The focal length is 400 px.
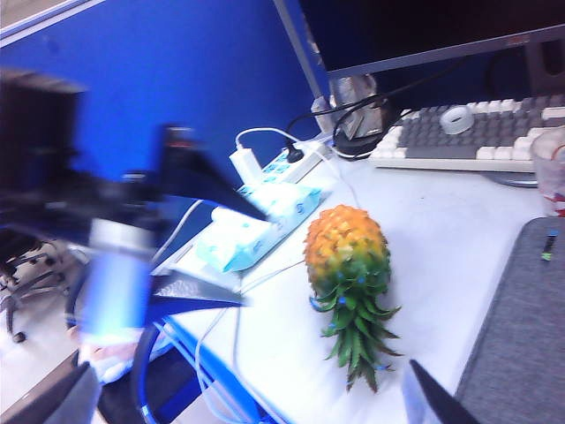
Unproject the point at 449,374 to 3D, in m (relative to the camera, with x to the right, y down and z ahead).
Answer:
(0.148, 0.150, 0.368)

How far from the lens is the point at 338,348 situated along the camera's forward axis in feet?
1.295

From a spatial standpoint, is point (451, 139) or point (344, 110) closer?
point (451, 139)

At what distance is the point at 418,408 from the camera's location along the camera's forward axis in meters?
0.089

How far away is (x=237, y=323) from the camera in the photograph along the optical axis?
0.553 metres

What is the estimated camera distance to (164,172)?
288 mm

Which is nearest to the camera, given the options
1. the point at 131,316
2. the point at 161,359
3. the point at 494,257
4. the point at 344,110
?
the point at 131,316

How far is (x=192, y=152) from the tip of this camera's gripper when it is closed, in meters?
0.215

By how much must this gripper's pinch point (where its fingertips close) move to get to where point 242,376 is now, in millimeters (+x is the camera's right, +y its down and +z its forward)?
(-44, 158, 377)

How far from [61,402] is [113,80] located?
720 mm

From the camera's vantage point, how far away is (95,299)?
22.0cm

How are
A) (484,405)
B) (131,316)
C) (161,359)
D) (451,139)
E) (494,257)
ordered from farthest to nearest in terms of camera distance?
(161,359) → (451,139) → (494,257) → (484,405) → (131,316)

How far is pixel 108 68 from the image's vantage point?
690mm

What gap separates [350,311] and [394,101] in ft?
1.683

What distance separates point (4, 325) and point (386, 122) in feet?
9.258

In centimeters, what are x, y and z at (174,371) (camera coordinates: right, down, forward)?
(-27.3, 38.8, 97.4)

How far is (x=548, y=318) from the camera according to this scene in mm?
350

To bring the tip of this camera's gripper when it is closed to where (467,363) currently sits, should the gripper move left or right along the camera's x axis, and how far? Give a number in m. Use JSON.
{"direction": "right", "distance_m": 0.170}

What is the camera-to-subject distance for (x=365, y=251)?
43.7 centimetres

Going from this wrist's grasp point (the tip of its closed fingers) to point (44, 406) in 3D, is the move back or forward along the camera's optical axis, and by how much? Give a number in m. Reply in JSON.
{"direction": "back", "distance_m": 0.019}

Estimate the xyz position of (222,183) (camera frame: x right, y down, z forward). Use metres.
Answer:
(-0.049, -0.021, 0.306)

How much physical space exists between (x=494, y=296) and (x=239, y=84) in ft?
2.150

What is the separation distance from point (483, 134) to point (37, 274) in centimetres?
325.8

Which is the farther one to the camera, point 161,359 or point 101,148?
point 161,359

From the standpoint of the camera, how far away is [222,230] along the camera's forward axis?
67.9cm

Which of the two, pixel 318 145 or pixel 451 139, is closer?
pixel 451 139

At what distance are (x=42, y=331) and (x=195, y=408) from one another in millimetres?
1855
